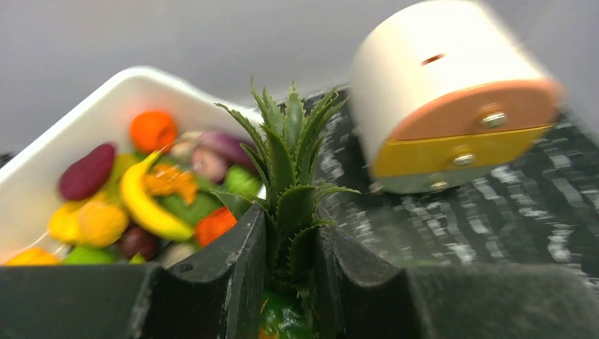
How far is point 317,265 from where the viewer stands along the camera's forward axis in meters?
0.110

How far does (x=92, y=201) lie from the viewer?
15.81 inches

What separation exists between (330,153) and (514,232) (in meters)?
0.332

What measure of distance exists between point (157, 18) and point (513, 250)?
25.71 inches

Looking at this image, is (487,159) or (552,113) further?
(487,159)

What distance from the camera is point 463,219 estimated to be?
506 mm

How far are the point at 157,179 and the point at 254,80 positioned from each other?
0.273 m

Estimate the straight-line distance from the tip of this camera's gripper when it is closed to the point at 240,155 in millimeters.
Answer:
305

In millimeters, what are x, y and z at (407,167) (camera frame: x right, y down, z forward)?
(156, -6, 420)

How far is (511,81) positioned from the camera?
31.6 centimetres

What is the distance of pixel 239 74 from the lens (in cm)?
57.3

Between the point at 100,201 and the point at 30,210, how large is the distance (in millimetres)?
94

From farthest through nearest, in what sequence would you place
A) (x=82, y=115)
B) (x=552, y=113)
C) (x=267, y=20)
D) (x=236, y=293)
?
(x=267, y=20) → (x=82, y=115) → (x=552, y=113) → (x=236, y=293)

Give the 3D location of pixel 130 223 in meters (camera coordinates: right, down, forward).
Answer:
(-0.228, 0.071, 0.423)

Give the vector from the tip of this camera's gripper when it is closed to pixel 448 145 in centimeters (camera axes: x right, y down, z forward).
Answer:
(19.9, -5.3, 23.7)

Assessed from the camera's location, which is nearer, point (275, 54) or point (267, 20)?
point (267, 20)

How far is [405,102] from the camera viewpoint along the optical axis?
353mm

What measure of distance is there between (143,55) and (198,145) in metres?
0.166

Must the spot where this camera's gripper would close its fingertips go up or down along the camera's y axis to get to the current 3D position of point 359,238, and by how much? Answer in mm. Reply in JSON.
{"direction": "down", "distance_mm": 86}

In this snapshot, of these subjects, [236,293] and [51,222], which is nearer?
[236,293]

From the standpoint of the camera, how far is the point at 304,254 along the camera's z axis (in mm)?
129

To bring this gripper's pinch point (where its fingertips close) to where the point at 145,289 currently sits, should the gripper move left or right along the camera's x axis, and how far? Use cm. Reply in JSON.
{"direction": "left", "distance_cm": 1.6}

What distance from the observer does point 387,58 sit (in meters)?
0.392

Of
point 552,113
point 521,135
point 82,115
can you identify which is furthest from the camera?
point 82,115

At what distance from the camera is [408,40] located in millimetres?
376

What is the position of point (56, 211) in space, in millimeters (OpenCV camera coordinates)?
(-341, 56, 433)
